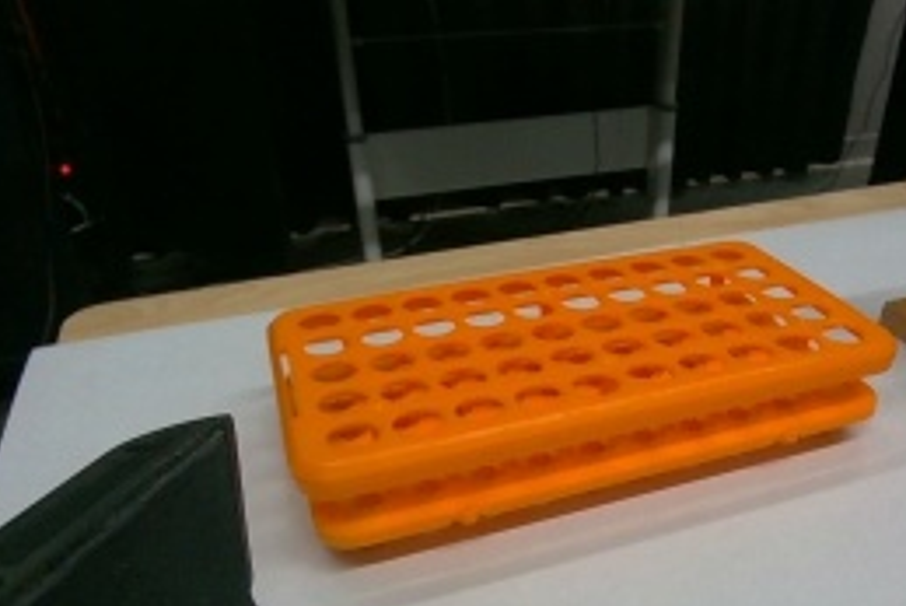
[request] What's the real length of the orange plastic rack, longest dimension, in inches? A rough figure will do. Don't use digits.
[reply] Ten inches.
